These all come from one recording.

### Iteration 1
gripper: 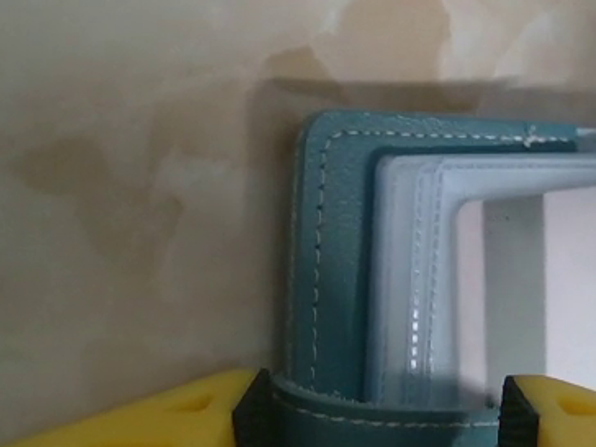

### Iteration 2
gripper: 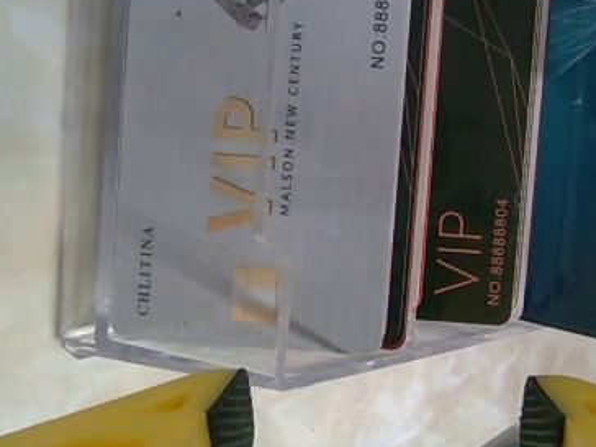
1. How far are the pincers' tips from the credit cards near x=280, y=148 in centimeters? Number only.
5.7
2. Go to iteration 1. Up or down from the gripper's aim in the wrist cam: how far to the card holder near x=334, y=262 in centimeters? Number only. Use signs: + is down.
-1.7
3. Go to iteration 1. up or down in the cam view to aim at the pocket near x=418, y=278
up
